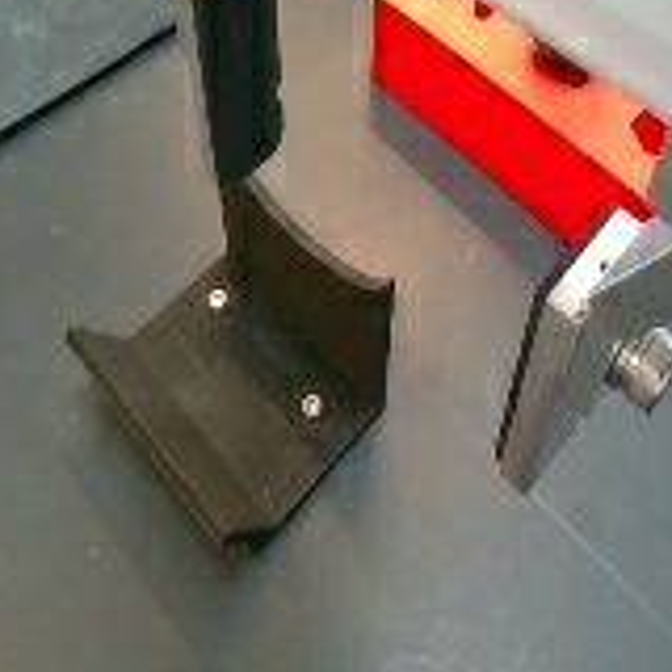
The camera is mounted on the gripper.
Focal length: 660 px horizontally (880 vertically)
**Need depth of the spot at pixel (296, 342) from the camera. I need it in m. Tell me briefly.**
Close to 0.355 meters.

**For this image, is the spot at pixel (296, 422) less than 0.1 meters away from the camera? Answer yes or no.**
No

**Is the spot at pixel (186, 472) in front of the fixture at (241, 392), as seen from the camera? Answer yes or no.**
Yes

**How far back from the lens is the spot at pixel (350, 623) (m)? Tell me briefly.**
Depth: 0.288 meters.

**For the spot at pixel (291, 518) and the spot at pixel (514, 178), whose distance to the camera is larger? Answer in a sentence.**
My answer is the spot at pixel (514, 178).

